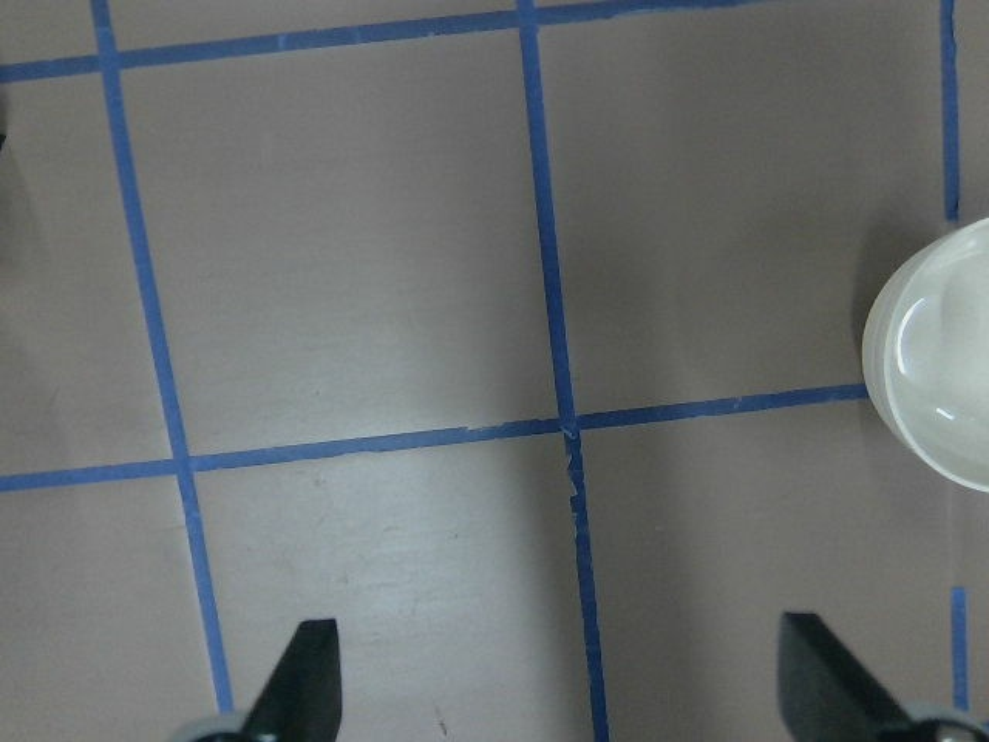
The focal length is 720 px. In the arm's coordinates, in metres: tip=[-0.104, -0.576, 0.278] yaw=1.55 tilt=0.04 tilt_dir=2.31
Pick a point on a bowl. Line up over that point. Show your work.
Bowl: at (924, 340)
Where the gripper would land: (510, 426)
Error right in the image ~ 0.257 m
Error up in the image ~ 0.047 m
Image right, in the arm's axes = (cos(yaw), sin(yaw)) = (cos(1.55), sin(1.55)) = (0.021, 1.000)
Image up, in the arm's axes = (-sin(yaw), cos(yaw)) = (-1.000, 0.021)
Move = error right * image right + error up * image up = 0.257 * (0.021, 1.000) + 0.047 * (-1.000, 0.021) = (-0.042, 0.258) m
Target = tip + move = (-0.104, -0.576) + (-0.042, 0.258) = (-0.146, -0.318) m
Length of the move = sqrt((-0.042)**2 + 0.258**2) = 0.261 m
Lined up before moving (within 0.02 m)? 0.261 >= 0.02, so no
